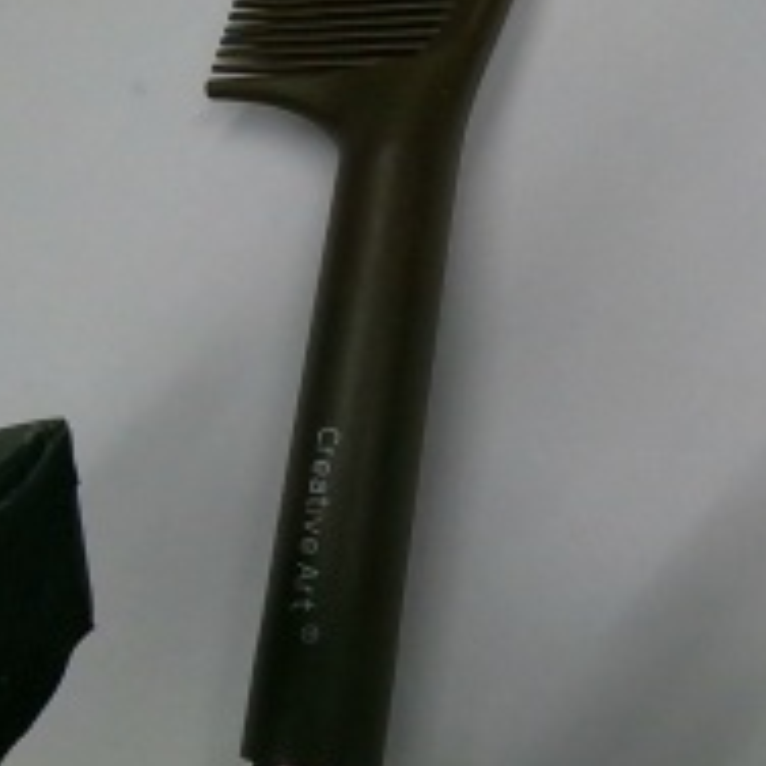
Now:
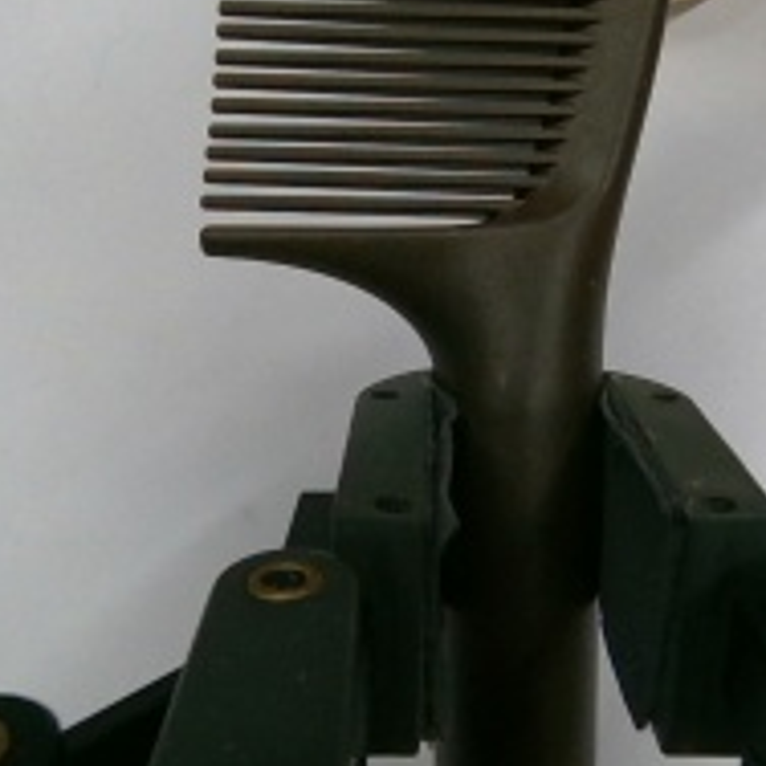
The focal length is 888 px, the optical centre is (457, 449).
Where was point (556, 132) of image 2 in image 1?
moved
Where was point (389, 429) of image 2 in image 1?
on the gripper
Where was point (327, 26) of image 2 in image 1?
moved
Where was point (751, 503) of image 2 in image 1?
on the gripper
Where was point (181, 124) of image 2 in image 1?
out of view
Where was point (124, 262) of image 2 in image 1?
out of view
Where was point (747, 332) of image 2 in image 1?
out of view
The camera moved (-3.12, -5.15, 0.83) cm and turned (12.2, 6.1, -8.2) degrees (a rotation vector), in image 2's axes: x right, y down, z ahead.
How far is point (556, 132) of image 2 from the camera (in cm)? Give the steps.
Same point in image 1: it moved, so can't triangulate
Depth: about 9.6 cm
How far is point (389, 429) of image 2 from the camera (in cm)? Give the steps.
Same point in image 1: it moves with the camera, so can't triangulate
Depth: about 9.1 cm
